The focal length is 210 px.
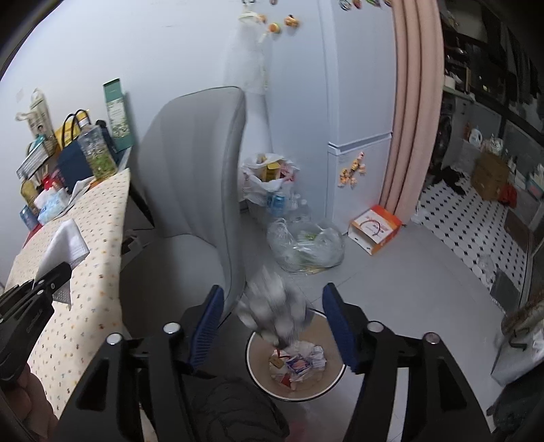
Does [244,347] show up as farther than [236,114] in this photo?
Yes

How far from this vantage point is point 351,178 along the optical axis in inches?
35.45

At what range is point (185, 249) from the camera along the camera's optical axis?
0.67 meters

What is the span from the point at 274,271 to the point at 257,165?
1.927 feet

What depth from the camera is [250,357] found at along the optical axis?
1.463 ft

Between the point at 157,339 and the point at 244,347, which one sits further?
the point at 244,347

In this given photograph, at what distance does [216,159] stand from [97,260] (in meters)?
0.28

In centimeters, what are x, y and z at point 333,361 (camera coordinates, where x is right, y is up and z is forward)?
(18.4, -38.0, 51.6)

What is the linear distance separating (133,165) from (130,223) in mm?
352

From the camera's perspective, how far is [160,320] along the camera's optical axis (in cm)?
49.6

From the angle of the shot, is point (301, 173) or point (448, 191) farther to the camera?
point (448, 191)

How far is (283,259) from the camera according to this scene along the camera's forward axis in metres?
1.02

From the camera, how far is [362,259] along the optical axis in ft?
3.50

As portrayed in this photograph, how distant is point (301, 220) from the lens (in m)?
1.11

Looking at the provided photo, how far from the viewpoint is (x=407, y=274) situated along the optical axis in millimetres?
950

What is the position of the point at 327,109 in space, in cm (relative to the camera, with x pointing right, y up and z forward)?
(21.3, 47.4, 68.2)

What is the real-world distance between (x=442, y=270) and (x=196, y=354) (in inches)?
53.06

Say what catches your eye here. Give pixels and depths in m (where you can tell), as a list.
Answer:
- silver pill blister pack (272, 309)
- orange box (374, 228): 1.073 m
- round waste bin (262, 377)
- white fridge (357, 102): 0.657 m
